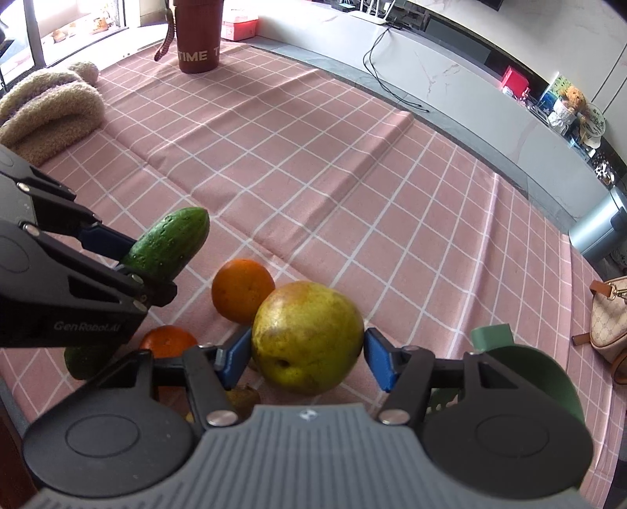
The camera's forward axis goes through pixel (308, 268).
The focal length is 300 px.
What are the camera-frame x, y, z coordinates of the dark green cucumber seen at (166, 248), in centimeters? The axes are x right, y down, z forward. (-8.4, -0.9, 15.9)
